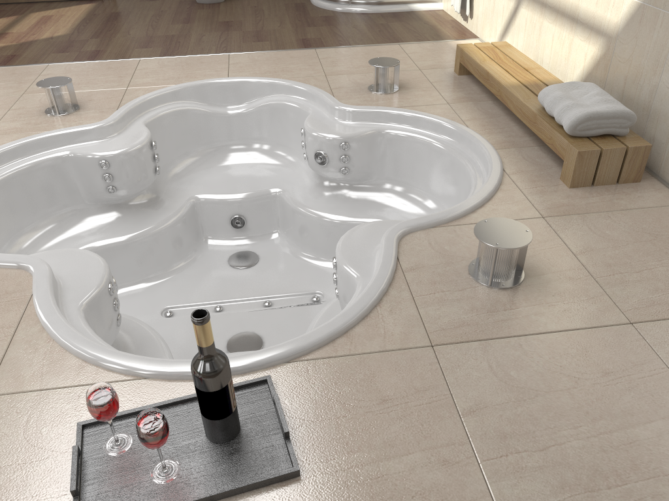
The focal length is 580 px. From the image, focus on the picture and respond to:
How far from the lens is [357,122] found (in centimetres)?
258

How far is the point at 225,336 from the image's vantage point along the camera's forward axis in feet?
7.63

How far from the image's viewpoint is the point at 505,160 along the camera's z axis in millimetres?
2151

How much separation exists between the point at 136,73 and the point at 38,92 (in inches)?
19.4

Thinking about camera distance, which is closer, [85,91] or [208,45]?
[85,91]

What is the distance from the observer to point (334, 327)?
139cm

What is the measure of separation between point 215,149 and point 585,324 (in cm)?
215

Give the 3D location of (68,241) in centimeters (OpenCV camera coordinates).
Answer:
(-113, -4, 247)

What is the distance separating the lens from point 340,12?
4142 mm

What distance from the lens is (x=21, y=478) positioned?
43.0 inches

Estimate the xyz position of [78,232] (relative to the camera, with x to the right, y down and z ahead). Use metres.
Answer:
(-1.11, -0.08, 2.51)

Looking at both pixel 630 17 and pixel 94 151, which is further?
pixel 94 151

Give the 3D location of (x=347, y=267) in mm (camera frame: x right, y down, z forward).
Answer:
(38, 51, 1711)

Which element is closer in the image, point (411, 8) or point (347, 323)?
point (347, 323)

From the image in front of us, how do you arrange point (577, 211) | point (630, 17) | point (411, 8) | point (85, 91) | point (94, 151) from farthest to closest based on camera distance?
point (411, 8)
point (85, 91)
point (94, 151)
point (630, 17)
point (577, 211)

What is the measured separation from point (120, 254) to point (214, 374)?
1657mm

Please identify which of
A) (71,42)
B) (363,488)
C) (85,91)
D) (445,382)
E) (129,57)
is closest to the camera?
(363,488)

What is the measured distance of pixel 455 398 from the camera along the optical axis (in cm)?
123

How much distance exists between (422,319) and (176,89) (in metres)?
1.96

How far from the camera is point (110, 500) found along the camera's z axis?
1.04 meters

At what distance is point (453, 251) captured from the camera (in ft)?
5.50

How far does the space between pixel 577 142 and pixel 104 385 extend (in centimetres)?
163

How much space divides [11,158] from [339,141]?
4.35 ft
